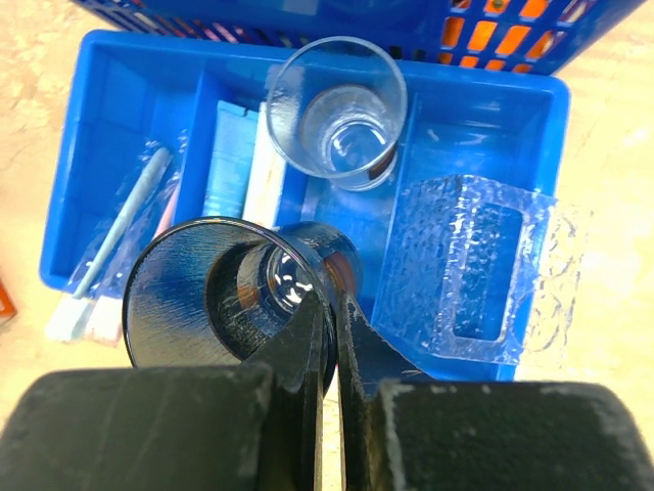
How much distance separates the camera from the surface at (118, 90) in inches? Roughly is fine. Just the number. 13
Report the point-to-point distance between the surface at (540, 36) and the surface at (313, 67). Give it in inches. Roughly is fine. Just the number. 5
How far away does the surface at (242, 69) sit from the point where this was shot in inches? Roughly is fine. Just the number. 12
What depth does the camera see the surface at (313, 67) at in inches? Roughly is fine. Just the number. 10
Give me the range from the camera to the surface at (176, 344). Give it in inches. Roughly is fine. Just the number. 6
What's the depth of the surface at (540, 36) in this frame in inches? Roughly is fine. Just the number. 8
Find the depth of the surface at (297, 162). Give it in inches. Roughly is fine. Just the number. 9
